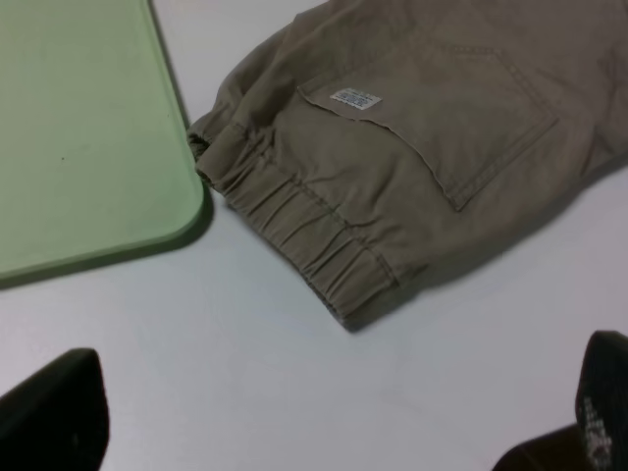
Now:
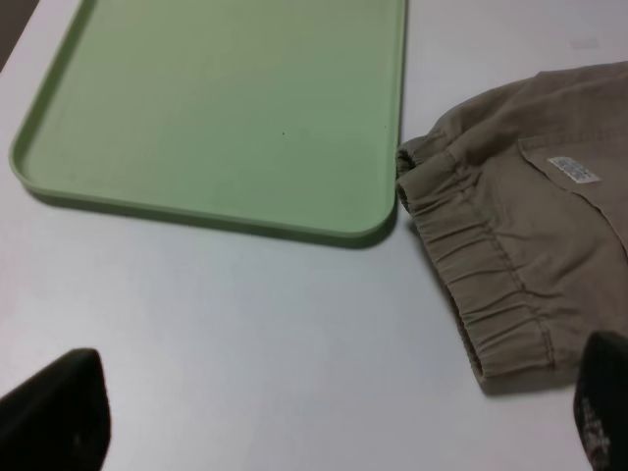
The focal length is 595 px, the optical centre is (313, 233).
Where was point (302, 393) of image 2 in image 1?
[178, 410]
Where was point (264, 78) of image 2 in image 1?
[22, 108]
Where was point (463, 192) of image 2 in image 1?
[263, 155]
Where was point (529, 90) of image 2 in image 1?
[291, 36]
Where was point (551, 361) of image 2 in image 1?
[393, 279]
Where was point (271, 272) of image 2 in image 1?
[103, 304]
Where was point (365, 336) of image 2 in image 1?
[221, 327]
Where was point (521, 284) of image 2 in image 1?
[344, 221]
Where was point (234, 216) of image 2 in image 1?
[40, 263]
